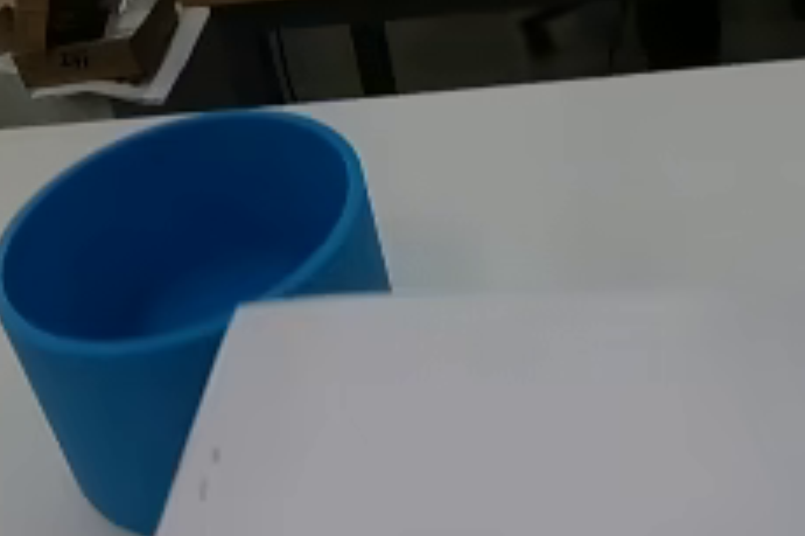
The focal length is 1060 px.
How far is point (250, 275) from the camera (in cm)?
54.7
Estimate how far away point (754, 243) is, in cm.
50.2
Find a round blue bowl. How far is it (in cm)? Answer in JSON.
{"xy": [201, 215], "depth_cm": 54.0}
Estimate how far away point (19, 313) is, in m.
0.445
